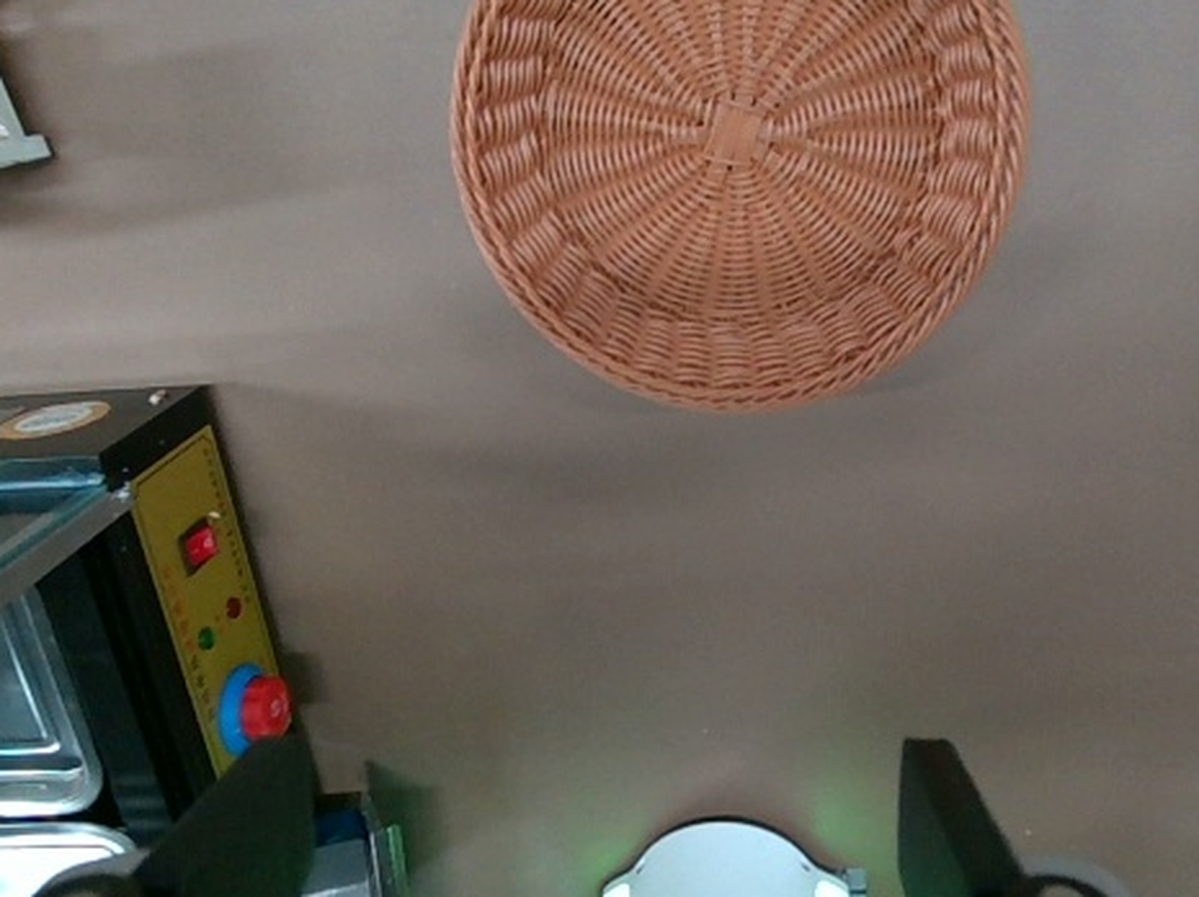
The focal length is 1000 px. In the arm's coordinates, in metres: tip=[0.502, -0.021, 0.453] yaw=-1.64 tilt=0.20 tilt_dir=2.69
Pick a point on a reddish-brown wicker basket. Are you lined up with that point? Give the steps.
Reddish-brown wicker basket: pixel (741, 99)
Where the gripper would land: (718, 261)
Error right in the image ≈ 0.013 m
Error up in the image ≈ 0.089 m
Image right, in the arm's axes = (cos(yaw), sin(yaw)) = (cos(-1.64), sin(-1.64)) = (-0.069, -0.998)
Image up, in the arm's axes = (-sin(yaw), cos(yaw)) = (0.998, -0.069)
Move = error right × image right + error up × image up = 0.013 × (-0.069, -0.998) + 0.089 × (0.998, -0.069) = (0.088, -0.019) m
Goal = tip + move = (0.502, -0.021) + (0.088, -0.019) = (0.590, -0.040) m
Length of the move = √(0.088² + (-0.019)²) = 0.090 m
Lined up (within 0.02 m)? 0.090 ≥ 0.02, so no
